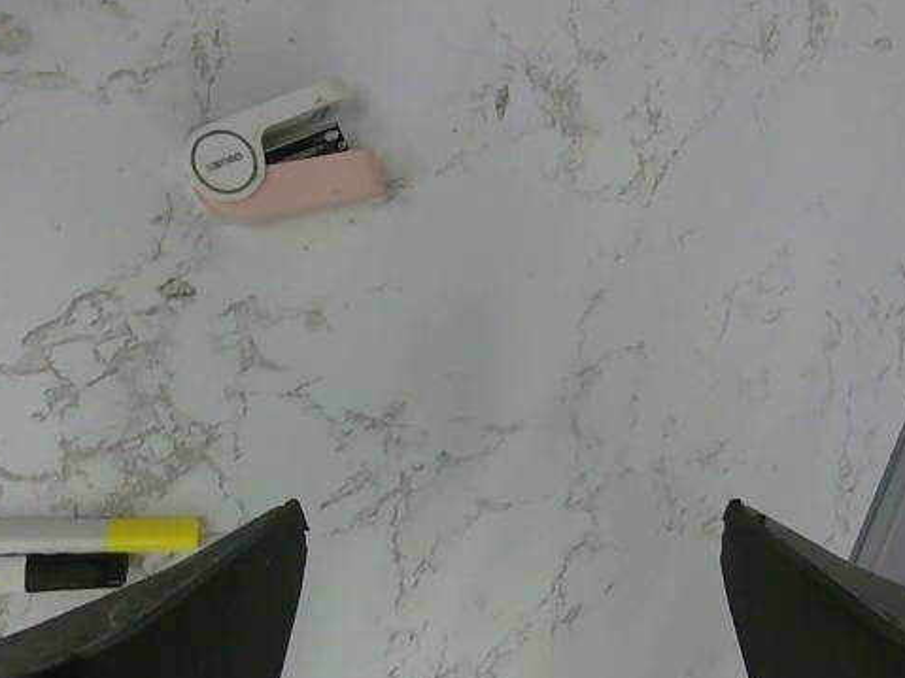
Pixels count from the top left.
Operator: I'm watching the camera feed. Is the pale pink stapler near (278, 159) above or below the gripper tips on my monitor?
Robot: above
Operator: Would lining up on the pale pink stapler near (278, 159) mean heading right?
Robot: no
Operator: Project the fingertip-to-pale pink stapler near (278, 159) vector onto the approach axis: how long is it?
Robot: 158 mm
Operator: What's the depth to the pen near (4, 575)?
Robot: 247 mm
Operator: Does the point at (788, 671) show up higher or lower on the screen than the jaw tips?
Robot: lower
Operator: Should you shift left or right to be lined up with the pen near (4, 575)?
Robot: left
